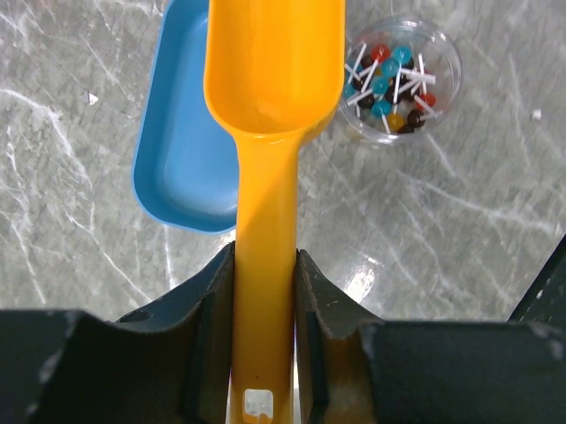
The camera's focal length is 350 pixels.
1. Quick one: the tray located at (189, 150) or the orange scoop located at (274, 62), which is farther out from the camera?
the tray
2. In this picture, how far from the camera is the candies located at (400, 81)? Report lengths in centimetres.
26.6 cm
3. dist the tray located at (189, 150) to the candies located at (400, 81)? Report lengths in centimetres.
18.1 cm
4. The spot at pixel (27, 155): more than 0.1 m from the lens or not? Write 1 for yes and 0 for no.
1
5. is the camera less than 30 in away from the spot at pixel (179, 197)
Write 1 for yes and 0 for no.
1
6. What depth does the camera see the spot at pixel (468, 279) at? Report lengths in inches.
11.6 in
